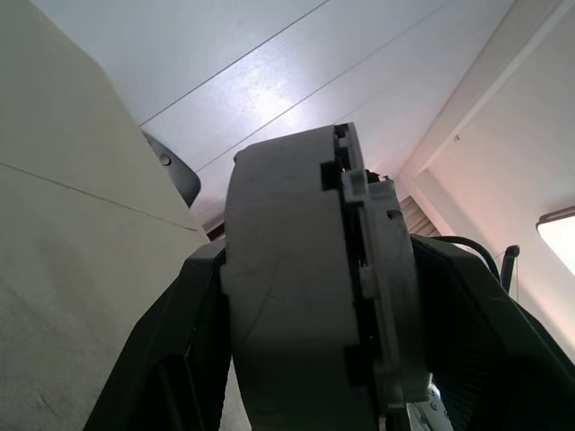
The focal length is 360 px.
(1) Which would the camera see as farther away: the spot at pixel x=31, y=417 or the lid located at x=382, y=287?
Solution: the spot at pixel x=31, y=417
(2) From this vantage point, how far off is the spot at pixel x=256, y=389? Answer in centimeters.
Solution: roughly 7.3 cm
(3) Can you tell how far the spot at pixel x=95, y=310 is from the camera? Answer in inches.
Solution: roughly 8.1 in
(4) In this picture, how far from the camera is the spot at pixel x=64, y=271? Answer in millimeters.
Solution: roughly 203 mm
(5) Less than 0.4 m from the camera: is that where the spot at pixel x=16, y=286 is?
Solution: yes
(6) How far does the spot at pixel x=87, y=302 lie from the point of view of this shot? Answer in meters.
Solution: roughly 0.204 m
